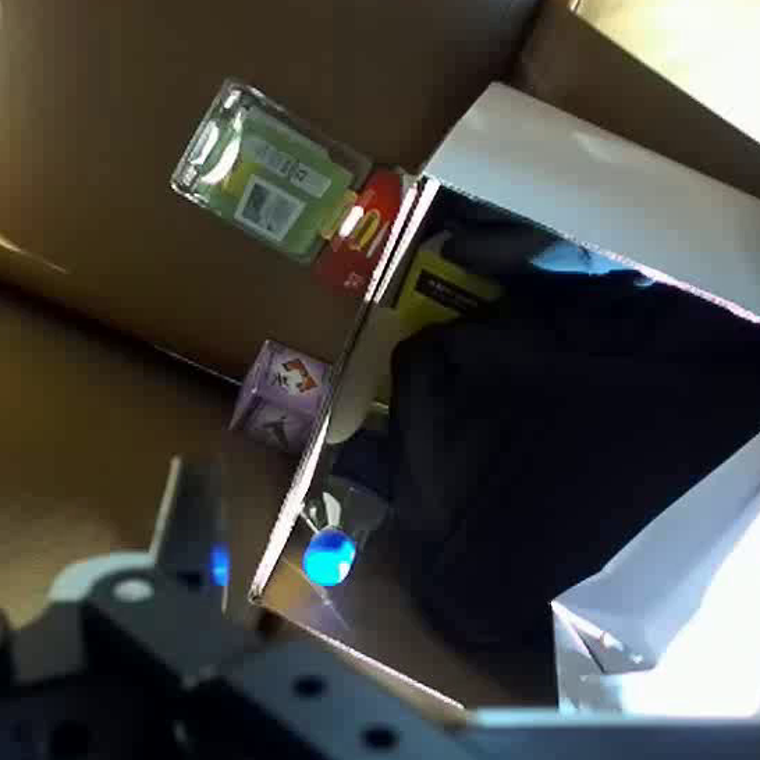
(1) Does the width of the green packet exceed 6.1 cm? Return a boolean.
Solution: True
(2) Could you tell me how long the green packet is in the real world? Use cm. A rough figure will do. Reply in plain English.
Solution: The overall length of the green packet works out to 12 cm.
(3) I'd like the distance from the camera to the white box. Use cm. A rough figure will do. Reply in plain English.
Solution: From the viewpoint of this photo, the white box is 65 cm away.
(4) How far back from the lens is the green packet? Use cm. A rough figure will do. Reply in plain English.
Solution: The distance between the lens and the green packet is 76 cm.
